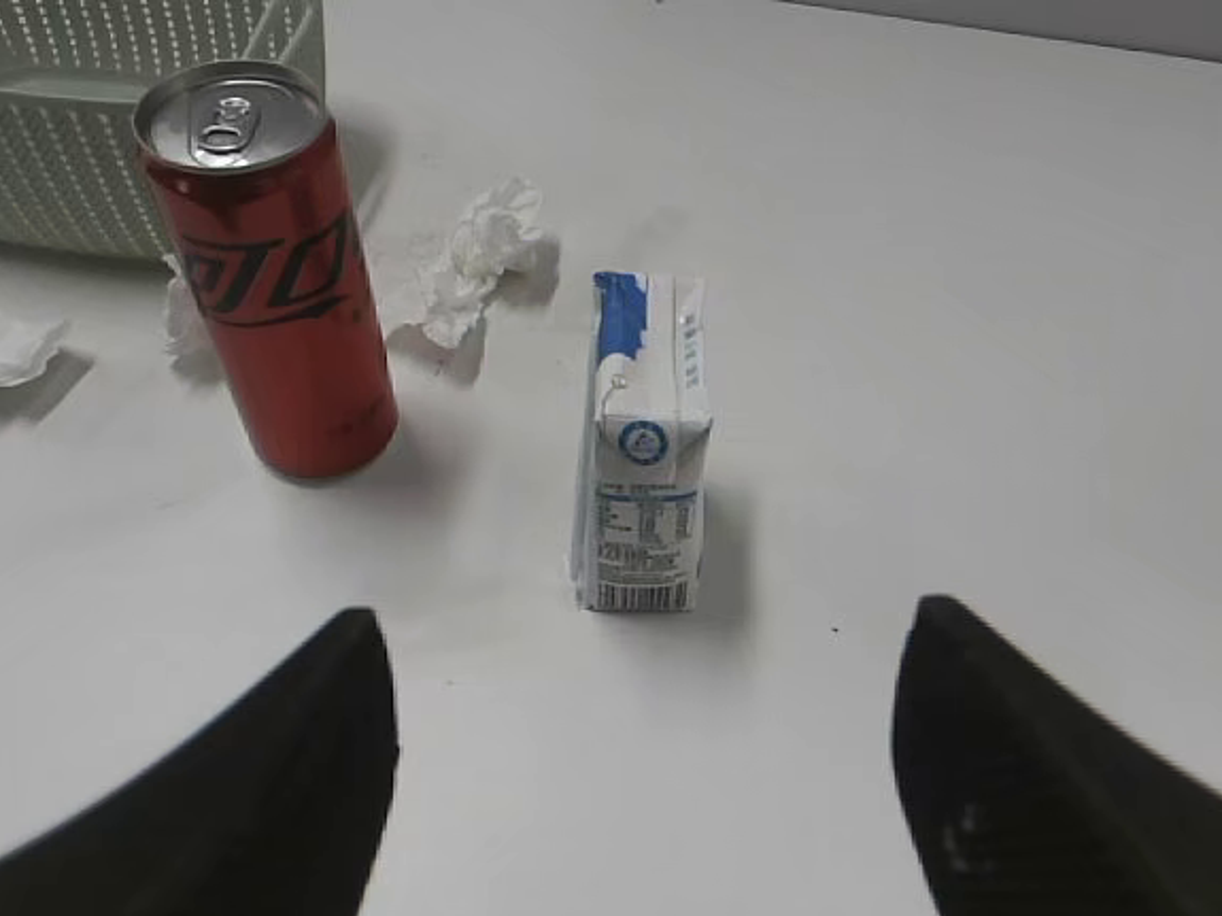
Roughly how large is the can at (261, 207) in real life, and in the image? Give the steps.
Actual size ≈ 14.1 cm
Edge pixels: (207, 64), (359, 465)
Size in pixels = √((359 − 207)² + (465 − 64)²) = 429 px
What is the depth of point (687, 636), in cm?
35.3
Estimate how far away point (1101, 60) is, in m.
0.601
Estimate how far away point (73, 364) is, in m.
0.414
